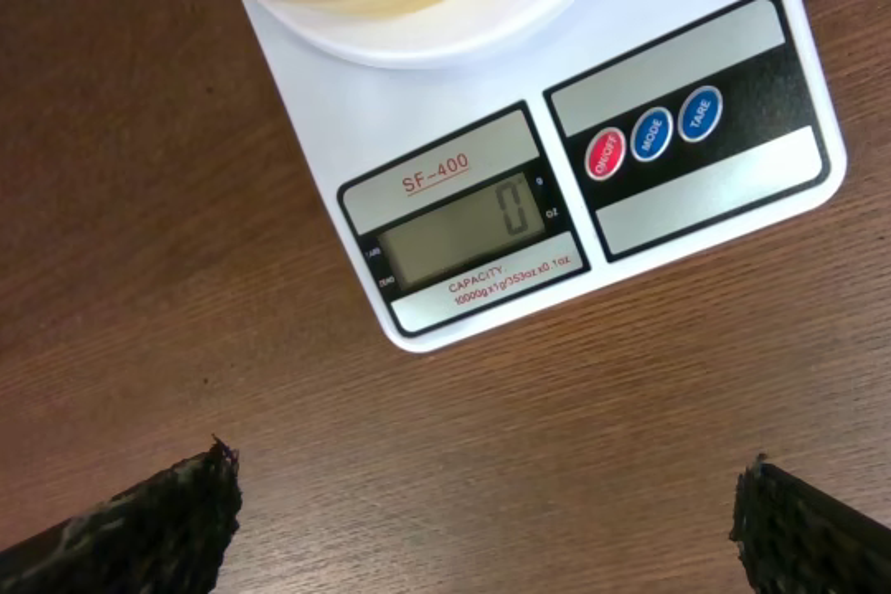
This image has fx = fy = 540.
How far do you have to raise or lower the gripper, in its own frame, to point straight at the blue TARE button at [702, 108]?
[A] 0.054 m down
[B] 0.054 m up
B

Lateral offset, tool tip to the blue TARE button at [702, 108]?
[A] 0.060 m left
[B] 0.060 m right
B

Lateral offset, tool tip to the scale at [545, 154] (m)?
0.016 m right

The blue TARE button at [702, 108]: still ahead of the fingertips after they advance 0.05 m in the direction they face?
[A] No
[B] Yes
B

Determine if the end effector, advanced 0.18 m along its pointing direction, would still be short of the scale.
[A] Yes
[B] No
B

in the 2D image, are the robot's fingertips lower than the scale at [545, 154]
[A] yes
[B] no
A

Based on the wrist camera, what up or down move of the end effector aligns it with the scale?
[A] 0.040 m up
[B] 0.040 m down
A

